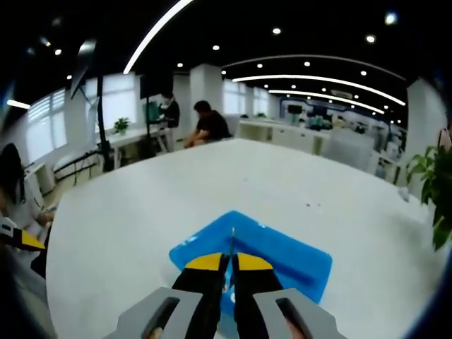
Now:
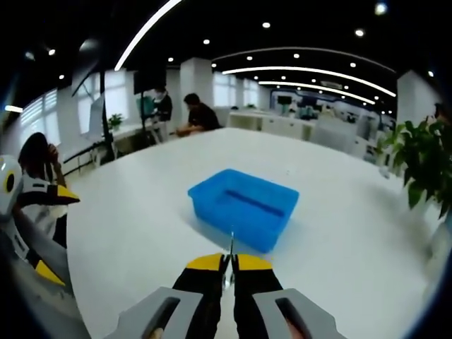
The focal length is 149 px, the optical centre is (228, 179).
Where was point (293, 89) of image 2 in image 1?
[303, 98]
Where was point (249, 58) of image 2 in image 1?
[259, 65]
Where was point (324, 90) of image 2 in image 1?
[334, 100]
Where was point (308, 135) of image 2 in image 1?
[319, 147]
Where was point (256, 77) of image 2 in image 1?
[266, 85]
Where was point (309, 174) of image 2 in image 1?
[332, 203]
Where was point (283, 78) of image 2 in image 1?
[293, 86]
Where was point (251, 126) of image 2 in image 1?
[261, 135]
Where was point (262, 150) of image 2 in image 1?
[275, 169]
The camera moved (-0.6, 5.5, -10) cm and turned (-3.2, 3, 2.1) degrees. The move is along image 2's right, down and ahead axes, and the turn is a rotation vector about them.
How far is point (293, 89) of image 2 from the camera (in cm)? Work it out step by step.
Same point in image 1: (303, 98)
Lens distortion: too large to triangulate
Depth by eye ≈ 419.6 cm
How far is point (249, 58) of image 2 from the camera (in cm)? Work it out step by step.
Same point in image 1: (259, 65)
Lens distortion: too large to triangulate
Depth by eye ≈ 335.5 cm
